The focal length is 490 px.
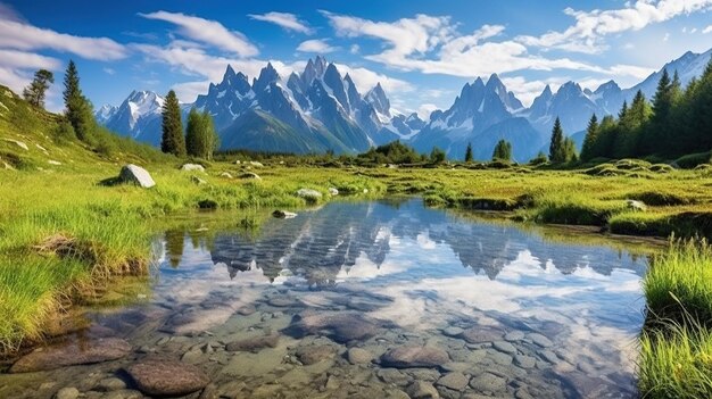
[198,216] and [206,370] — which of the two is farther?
[198,216]

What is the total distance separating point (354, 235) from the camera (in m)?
21.9

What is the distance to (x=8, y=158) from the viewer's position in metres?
42.0

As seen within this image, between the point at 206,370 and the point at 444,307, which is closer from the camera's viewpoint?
the point at 206,370

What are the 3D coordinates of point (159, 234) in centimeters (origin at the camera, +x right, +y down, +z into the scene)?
(-780, 140, 1966)

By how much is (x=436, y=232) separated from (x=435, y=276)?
979 centimetres

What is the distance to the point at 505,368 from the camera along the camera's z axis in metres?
7.90

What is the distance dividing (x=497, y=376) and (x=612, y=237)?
17.5m

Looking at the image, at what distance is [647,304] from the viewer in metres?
10.3

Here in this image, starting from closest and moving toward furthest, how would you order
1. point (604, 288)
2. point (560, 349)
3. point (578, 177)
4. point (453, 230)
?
point (560, 349), point (604, 288), point (453, 230), point (578, 177)

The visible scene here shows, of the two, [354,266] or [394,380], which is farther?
[354,266]

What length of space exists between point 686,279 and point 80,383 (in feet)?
34.0

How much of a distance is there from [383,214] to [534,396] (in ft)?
83.2

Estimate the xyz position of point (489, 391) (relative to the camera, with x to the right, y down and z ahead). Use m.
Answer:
(1.92, 2.76, 7.09)

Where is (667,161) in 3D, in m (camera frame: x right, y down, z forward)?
(46.83, -5.65, 74.44)

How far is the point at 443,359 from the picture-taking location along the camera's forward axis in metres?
8.16

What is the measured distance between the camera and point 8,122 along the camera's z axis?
72.6m

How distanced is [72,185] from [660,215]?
29.6 meters

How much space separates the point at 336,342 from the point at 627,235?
1864 cm

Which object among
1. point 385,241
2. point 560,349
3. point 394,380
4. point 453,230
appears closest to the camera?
point 394,380

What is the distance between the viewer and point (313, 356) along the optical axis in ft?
26.8

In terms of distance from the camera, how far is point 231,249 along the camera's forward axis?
17.3 metres

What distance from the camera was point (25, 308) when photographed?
7.78 meters
